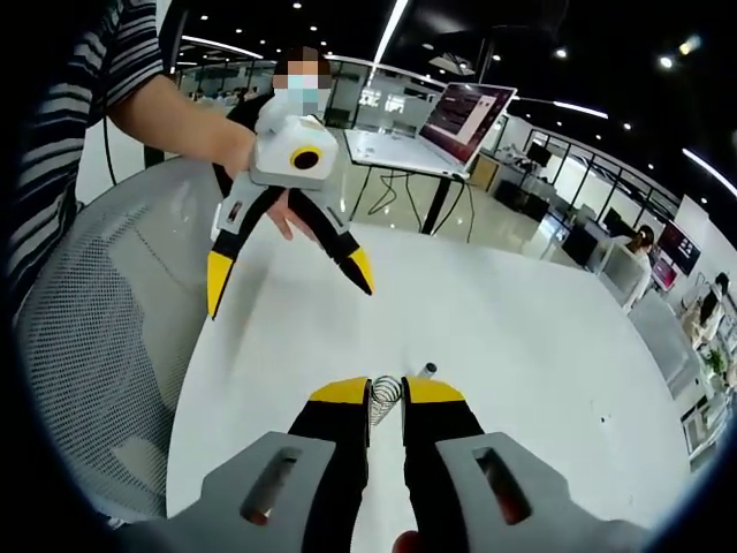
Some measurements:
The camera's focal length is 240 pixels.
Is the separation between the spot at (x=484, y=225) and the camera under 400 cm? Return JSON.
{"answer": true}
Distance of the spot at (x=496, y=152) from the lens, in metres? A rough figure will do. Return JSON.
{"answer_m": 4.41}
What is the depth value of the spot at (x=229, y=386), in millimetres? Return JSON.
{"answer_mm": 193}
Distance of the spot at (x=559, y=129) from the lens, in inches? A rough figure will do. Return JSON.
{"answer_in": 145}
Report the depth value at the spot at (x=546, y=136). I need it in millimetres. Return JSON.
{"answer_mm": 3983}
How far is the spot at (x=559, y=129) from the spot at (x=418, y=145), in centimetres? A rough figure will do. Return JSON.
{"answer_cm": 588}
